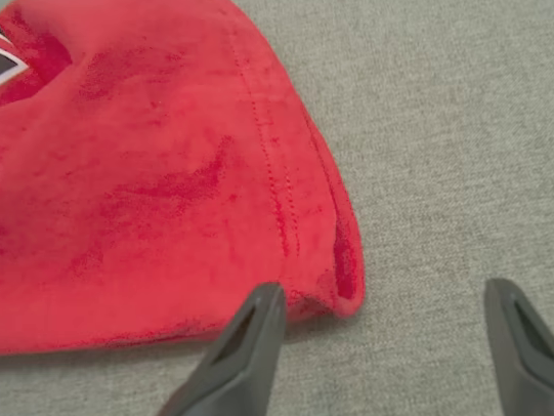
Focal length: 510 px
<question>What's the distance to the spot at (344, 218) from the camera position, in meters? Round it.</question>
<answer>approx. 0.15m</answer>
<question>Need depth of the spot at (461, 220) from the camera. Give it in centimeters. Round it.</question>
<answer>approx. 14cm</answer>
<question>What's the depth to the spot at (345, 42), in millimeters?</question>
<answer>approx. 214mm</answer>
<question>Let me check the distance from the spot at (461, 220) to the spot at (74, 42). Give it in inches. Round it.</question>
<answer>approx. 6in</answer>
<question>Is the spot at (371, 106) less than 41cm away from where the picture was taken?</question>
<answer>yes</answer>
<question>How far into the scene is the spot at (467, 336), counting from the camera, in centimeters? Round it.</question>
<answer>approx. 12cm</answer>
